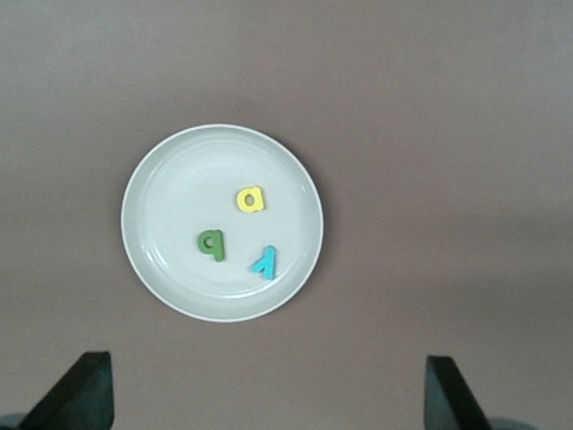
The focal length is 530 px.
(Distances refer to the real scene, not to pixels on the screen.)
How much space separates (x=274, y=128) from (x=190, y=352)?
0.838ft

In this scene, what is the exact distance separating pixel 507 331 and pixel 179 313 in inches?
13.57

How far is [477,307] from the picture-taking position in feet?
1.809

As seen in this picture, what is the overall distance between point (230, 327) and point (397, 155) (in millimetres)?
250

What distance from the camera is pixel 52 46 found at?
20.60 inches

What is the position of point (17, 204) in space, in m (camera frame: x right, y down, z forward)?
(-0.278, -0.012, 0.560)

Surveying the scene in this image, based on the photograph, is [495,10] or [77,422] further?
[495,10]

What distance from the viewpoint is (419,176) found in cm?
52.7

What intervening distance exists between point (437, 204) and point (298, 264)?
15.2 centimetres

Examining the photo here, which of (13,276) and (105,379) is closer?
(105,379)

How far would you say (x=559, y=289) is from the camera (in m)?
0.542

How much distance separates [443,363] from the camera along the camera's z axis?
5.58 inches

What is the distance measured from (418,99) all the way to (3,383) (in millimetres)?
539

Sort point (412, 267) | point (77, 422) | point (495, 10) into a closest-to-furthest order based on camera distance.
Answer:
point (77, 422), point (495, 10), point (412, 267)

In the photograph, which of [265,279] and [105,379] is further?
[265,279]

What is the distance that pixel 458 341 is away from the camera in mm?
560

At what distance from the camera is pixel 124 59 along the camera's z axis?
522 millimetres

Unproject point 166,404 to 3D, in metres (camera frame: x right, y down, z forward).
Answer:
(-0.129, 0.205, 0.599)

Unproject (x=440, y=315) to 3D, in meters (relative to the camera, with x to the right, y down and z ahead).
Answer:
(0.160, 0.104, 0.556)

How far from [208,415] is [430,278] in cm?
28.3

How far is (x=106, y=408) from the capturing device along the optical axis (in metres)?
0.148

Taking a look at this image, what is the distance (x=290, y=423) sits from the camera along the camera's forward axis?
0.594 m

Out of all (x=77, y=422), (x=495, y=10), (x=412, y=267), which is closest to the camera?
(x=77, y=422)
